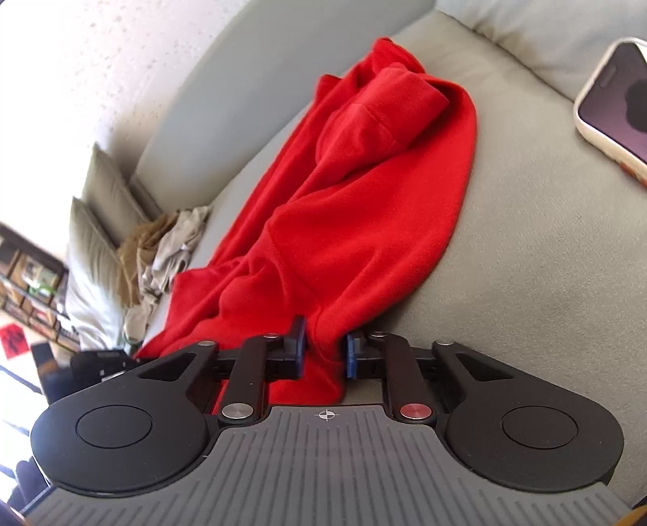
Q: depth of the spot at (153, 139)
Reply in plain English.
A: 654 millimeters, roughly.
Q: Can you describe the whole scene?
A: A gripper with black jaws reaches over a pale sofa and pinches a crumpled red cloth. A phone in a light-coloured case lies on the sofa at the right, and cushions and some brown and pale crumpled cloth are at the left. Behind them are a light wall and what looks like a shelf with things on it.
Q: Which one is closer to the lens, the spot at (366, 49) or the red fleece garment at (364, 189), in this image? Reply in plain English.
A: It's the red fleece garment at (364, 189).
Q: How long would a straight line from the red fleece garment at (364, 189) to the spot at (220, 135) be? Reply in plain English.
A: Estimated: 549 millimeters.
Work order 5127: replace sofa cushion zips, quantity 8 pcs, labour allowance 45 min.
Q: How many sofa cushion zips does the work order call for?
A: The work order calls for 8 pcs.
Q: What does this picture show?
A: A black and grey gripper is holding part of a red piece of fabric that lies on a light grey-beige sofa.
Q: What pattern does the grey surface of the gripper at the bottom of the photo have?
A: Parallel raised ridges
